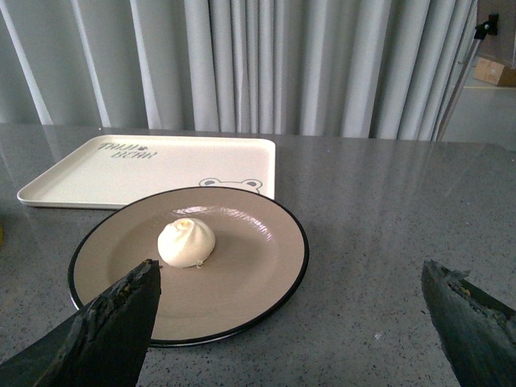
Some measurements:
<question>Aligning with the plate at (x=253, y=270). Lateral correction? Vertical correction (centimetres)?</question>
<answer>Left: 1.3 centimeters, down: 14.8 centimeters</answer>
